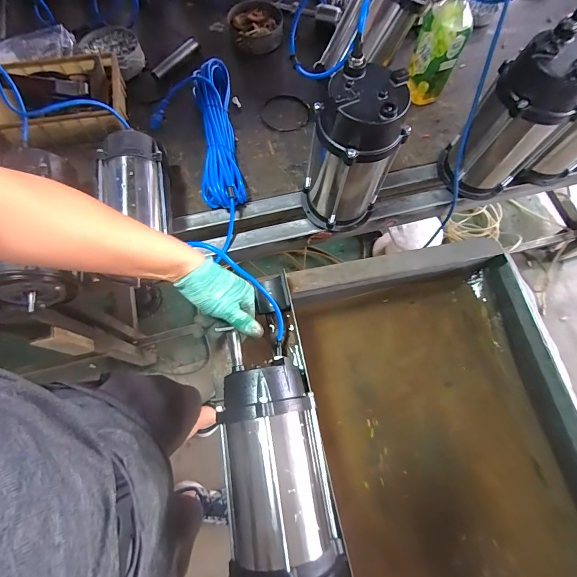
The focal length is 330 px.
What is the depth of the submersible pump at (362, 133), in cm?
55.3
